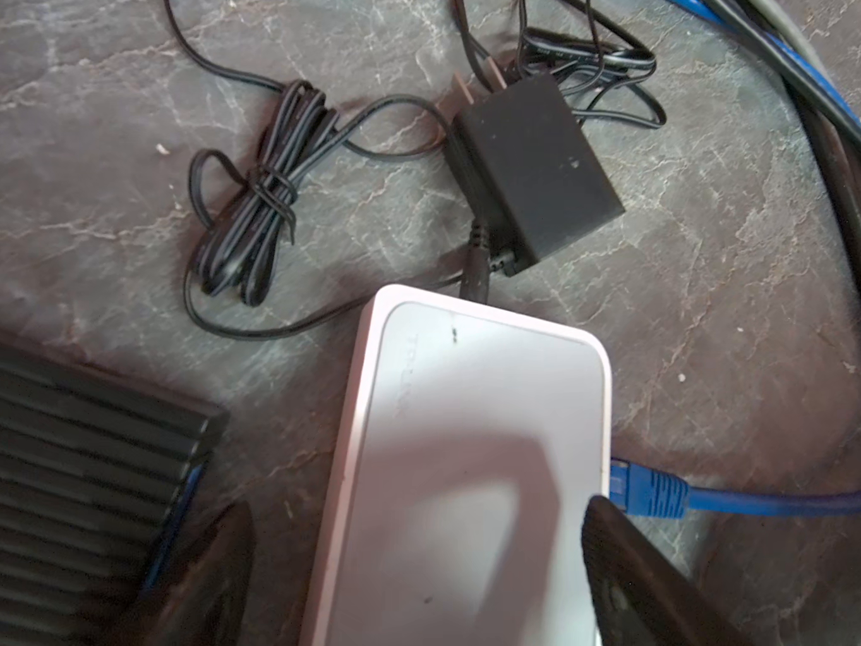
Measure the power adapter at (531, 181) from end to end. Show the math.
Physical span ≈ 4.7 cm
Edges: (486, 98), (565, 245)
Apparent span = √((565 − 486)² + (245 − 98)²) = 167 px
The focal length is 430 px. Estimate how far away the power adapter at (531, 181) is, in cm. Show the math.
Distance = focal length × physical span / apparent span = 430 × 4.7 / 167 = 12.1 cm
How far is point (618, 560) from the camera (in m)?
0.079
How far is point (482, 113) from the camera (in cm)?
12.6
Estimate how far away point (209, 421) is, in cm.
8.9
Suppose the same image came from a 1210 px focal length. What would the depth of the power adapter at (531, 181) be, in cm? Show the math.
Distance = focal length × physical span / apparent span = 1210 × 4.7 / 167 = 34.1 cm
